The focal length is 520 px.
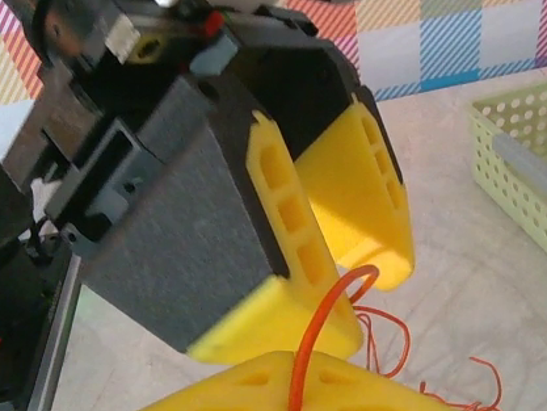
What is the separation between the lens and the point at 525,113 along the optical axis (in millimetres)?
473

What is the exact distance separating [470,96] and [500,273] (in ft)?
1.017

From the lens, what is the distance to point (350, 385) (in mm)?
78

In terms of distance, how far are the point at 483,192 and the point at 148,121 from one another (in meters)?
0.430

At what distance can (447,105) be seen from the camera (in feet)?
2.056

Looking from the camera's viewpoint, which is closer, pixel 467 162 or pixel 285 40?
pixel 285 40

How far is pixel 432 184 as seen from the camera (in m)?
0.504

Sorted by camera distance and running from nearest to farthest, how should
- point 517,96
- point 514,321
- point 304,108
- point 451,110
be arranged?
1. point 304,108
2. point 514,321
3. point 517,96
4. point 451,110

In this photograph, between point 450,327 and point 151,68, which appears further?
point 450,327

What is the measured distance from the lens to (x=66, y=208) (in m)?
0.132

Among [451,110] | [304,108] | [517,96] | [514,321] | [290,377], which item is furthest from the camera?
[451,110]

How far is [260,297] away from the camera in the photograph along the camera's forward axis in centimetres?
10.7

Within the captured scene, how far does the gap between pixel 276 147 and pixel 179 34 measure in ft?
0.120

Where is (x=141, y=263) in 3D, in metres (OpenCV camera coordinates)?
(-0.030, 0.013, 0.120)

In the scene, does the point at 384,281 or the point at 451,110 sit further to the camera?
the point at 451,110

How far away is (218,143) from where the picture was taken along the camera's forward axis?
0.103 m

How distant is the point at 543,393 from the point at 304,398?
0.306 meters

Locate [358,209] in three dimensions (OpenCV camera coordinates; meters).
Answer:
(0.029, 0.001, 0.176)

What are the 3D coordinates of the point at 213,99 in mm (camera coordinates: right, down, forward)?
(-13, -23, 113)

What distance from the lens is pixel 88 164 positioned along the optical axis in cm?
12.5

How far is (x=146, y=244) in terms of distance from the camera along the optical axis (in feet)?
0.386

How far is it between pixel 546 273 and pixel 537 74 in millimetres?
372

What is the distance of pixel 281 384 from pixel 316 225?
5.1 centimetres
